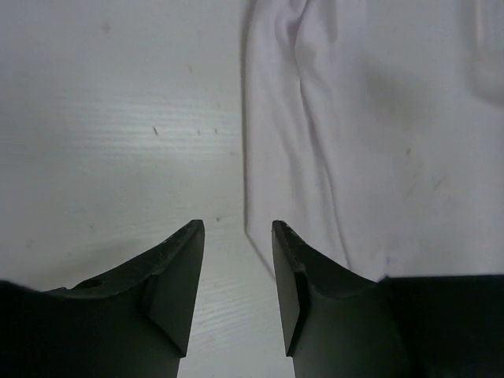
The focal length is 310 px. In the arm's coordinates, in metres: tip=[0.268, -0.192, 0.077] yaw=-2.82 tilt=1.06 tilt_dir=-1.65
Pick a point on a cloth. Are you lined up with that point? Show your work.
Cloth: pixel (319, 173)
Going straight down, the gripper lands at: (179, 222)
Error right in the image ≈ 0.137 m
Error up in the image ≈ 0.042 m
Image right, in the arm's axes = (cos(yaw), sin(yaw)) = (cos(-2.82), sin(-2.82)) = (-0.949, -0.316)
Image up, in the arm's axes = (-sin(yaw), cos(yaw)) = (0.316, -0.949)
Move = error right × image right + error up × image up = 0.137 × (-0.949, -0.316) + 0.042 × (0.316, -0.949) = (-0.117, -0.083) m
New position = tip + move = (0.268, -0.192) + (-0.117, -0.083) = (0.151, -0.275) m
Length of the move = √((-0.117)² + (-0.083)²) = 0.143 m
Lined up (within 0.02 m)? 0.143 ≥ 0.02, so no
